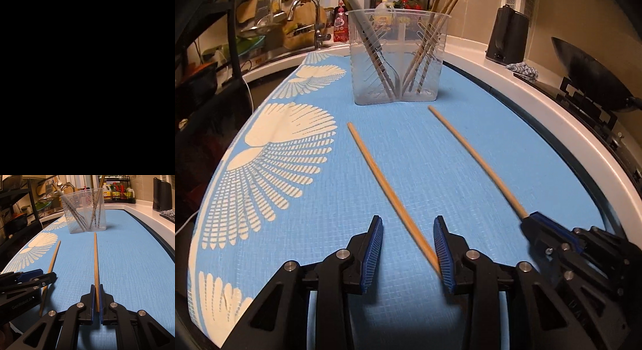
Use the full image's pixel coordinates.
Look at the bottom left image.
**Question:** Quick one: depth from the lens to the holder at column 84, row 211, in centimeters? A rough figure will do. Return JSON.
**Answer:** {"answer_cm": 28}

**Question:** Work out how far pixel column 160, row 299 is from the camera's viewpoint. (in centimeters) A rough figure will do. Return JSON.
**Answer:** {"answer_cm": 9}

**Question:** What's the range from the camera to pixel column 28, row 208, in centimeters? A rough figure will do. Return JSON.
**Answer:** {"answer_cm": 86}

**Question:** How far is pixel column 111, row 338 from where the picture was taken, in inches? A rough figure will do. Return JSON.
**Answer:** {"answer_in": 3}

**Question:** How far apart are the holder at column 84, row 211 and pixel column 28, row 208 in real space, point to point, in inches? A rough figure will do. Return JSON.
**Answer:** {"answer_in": 44}

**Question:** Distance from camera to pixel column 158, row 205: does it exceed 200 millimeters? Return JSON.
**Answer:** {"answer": true}

